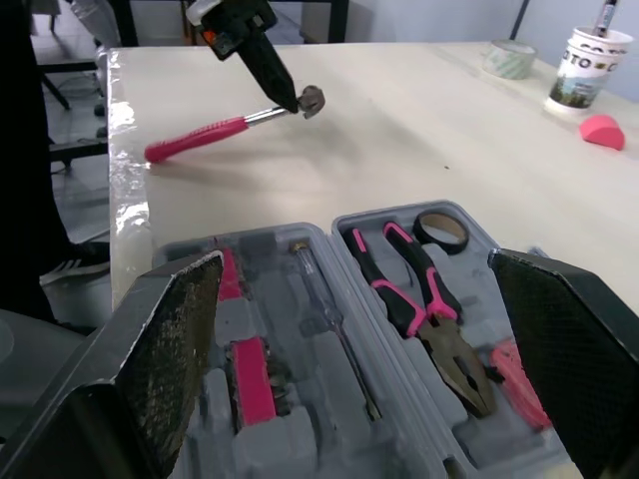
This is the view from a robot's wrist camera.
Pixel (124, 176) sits 14.7 inches from the camera.
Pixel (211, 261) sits 3.7 inches from the camera.
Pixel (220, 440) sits 7.5 inches from the camera.
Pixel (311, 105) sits 15.2 inches from the camera.
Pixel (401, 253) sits 11.5 inches from the camera.
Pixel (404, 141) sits 18.5 inches from the camera.
